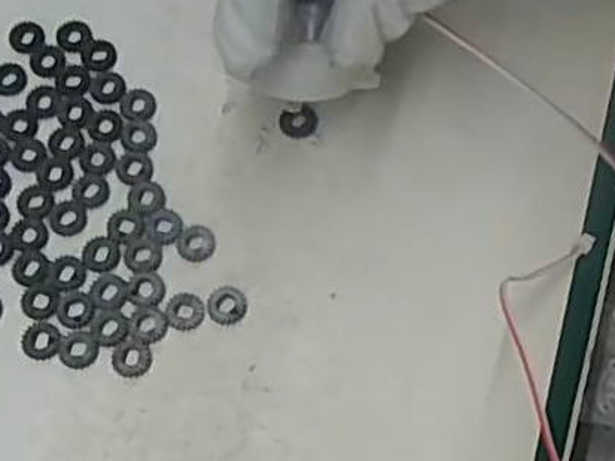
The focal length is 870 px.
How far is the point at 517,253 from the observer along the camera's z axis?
9.70 inches

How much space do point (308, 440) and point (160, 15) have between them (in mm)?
139

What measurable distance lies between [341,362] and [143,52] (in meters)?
0.113

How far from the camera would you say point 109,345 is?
232 mm

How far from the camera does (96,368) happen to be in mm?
230

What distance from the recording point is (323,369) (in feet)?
0.755

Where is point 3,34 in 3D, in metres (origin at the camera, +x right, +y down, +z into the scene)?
(-0.093, -0.059, 0.269)

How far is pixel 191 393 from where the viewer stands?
0.229 metres

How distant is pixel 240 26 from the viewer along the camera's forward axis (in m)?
0.225

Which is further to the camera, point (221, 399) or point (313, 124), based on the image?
point (313, 124)

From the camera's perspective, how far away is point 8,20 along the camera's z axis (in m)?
0.272

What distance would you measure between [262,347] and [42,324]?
6.1cm

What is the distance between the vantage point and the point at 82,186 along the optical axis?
25.1 cm

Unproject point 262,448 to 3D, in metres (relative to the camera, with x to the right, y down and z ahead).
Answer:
(-0.012, 0.057, 0.221)

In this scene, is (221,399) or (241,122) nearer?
(221,399)

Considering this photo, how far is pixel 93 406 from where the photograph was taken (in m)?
0.227

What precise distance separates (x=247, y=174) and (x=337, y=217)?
0.029 m

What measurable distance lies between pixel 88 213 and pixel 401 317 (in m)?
0.093

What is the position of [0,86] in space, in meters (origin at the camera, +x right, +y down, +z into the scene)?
(-0.092, -0.043, 0.263)
